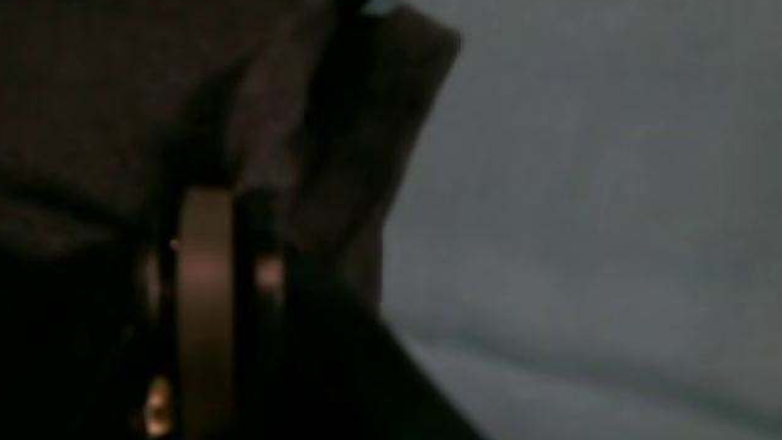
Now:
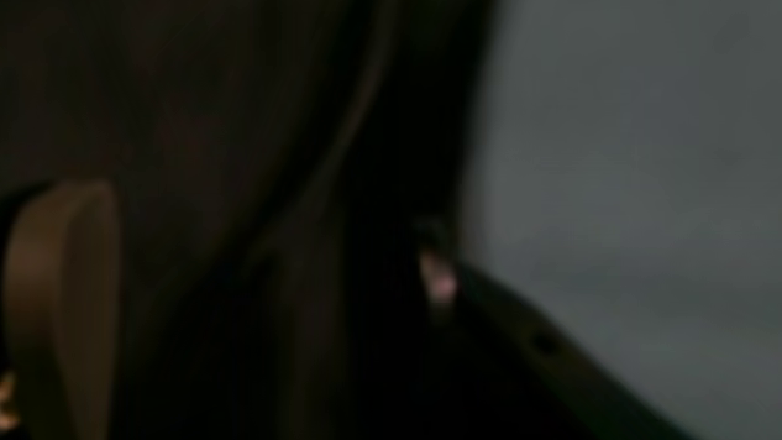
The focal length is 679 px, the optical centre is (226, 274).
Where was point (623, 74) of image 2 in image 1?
[492, 177]
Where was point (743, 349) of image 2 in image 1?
[560, 401]
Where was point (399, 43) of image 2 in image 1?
[316, 139]
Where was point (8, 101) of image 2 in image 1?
out of view
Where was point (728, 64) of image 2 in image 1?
[571, 179]
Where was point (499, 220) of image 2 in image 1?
[386, 282]
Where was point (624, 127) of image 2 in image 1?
[488, 219]
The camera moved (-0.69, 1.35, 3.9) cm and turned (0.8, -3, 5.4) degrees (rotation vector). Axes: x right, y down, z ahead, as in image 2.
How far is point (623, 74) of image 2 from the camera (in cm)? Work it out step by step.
Match in image 1: (492, 177)
Lens distortion: small
With the camera's turn undone = (492, 177) rotated by (-0.8, 3, -5.4) degrees = (523, 158)
Shift in x = 523 - 623 = -100 px
Pixels from centre = 523 - 226 = 297 px
Depth = (focal length * move right - pixels from centre * move ahead) / shift = (679 * (-0.69) - 297 * 3.9) / (-100) = (-468.51 - 1158.3) / (-100) = -1626.81 / (-100) = 16.3 cm
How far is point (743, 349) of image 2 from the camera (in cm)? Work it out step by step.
Match in image 1: (560, 401)
Lens distortion: small
With the camera's turn undone = (560, 401) rotated by (-0.8, 3, -5.4) degrees = (618, 380)
Shift in x = 618 - 743 = -125 px
Pixels from centre = 618 - 226 = 392 px
Depth = (focal length * move right - pixels from centre * move ahead) / shift = (679 * (-0.69) - 392 * 3.9) / (-125) = (-468.51 - 1528.8) / (-125) = -1997.31 / (-125) = 16.0 cm
